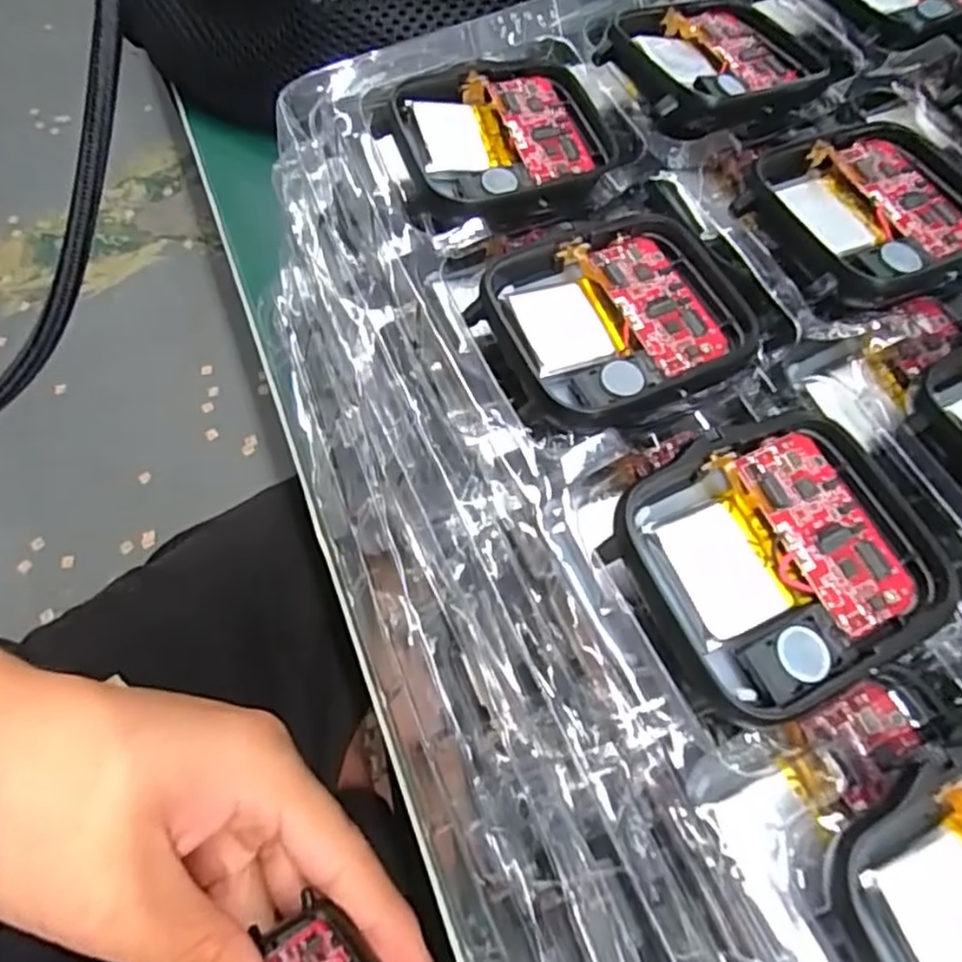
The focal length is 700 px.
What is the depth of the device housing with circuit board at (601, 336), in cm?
12.5
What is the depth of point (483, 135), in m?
0.141
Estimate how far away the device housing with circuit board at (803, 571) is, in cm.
10.4
